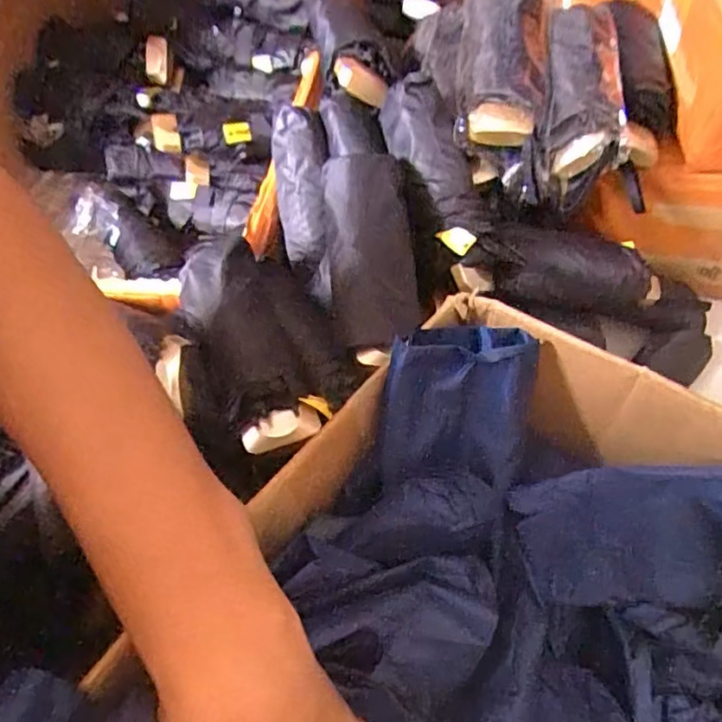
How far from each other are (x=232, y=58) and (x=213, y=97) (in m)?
0.057

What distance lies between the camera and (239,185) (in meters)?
0.718

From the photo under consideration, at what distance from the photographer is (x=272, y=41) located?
78.0 centimetres

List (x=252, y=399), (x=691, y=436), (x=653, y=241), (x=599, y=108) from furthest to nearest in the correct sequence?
(x=653, y=241)
(x=599, y=108)
(x=252, y=399)
(x=691, y=436)

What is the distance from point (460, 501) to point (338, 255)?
22.5 centimetres

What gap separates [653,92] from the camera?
1.621 ft

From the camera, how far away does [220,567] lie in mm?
214

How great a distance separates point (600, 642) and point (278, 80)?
2.342 feet

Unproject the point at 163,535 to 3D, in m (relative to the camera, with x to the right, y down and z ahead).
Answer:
(-0.068, 0.061, 0.214)

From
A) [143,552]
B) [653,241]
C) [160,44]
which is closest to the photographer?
[143,552]

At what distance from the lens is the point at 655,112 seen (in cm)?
51.5

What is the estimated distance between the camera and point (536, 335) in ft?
0.928

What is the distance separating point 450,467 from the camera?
0.294 meters

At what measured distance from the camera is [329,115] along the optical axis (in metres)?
0.511

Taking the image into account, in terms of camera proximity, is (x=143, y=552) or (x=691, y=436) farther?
(x=691, y=436)

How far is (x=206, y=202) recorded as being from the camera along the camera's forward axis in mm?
726

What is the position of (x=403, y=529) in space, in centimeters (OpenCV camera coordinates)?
(2.1, 8.3, 29.3)

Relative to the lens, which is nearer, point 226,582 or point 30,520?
point 226,582

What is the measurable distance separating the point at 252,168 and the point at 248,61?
17.4cm

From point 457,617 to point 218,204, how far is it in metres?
0.573

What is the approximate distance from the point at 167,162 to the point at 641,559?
64.5cm

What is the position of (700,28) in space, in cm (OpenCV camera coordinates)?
(26.5, -25.6, 47.9)

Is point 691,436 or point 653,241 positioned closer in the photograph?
point 691,436
